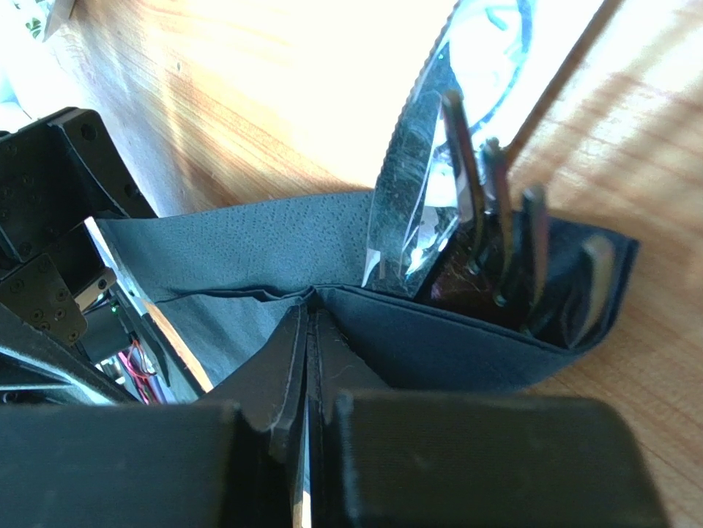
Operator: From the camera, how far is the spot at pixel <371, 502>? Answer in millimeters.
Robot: Roughly 30 millimeters.
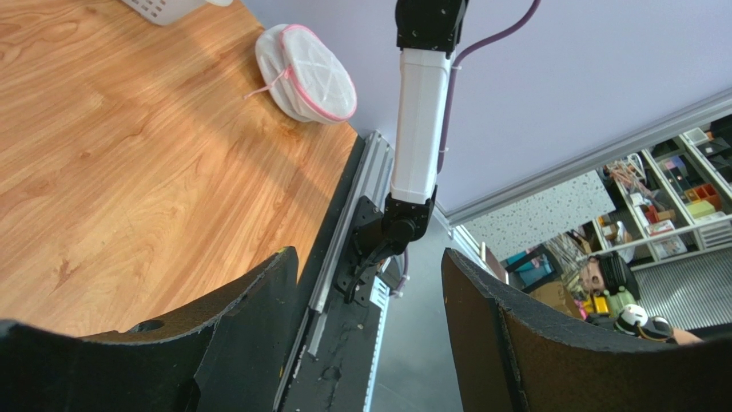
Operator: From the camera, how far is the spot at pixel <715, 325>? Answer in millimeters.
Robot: Roughly 3372 millimeters.
